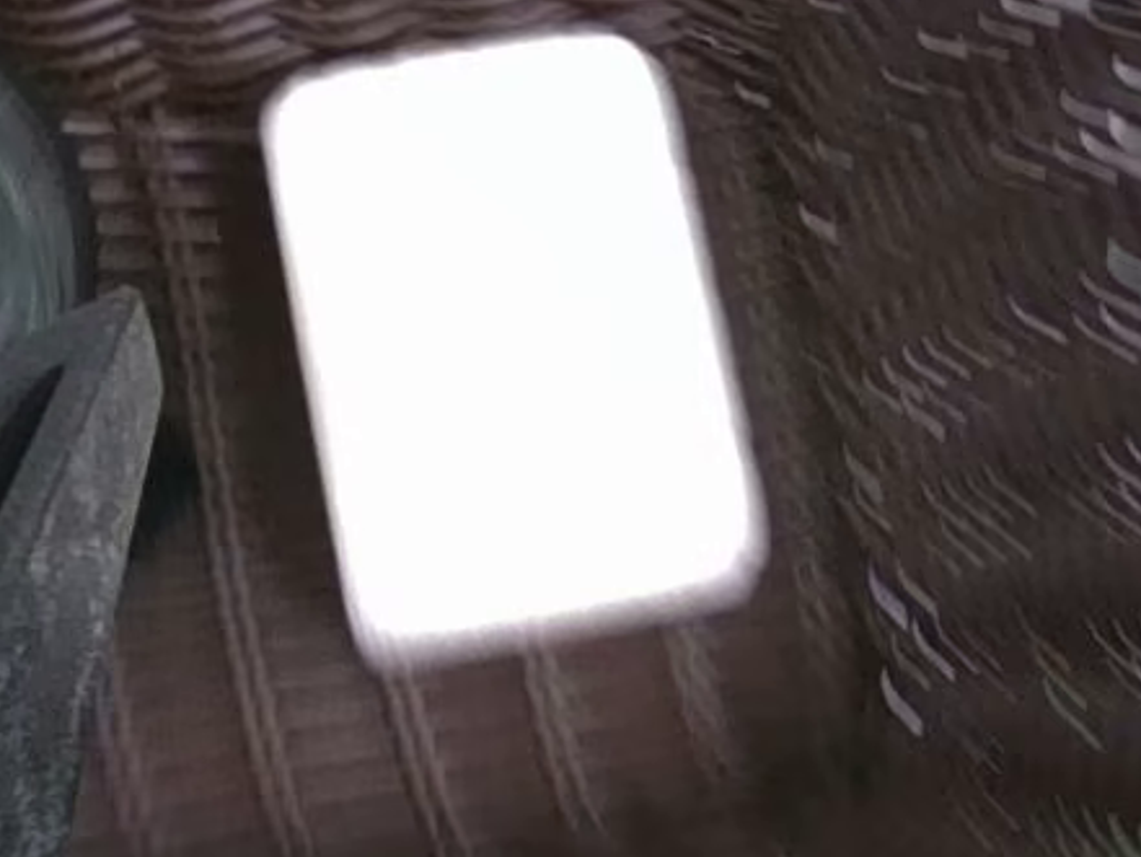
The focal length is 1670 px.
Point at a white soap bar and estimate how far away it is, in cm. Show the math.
Pixel: (500, 280)
Edge pixels: (458, 50), (568, 630)
Size in the image = sqrt((568 - 458)^2 + (630 - 50)^2) = 590 px
Actual size: about 10.1 cm
Depth = focal length * actual size / size in the image = 1670 * 10.1 / 590 = 28.6 cm
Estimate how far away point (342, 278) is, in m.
0.279
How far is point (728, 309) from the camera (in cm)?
29.0
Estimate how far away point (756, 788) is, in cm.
27.1
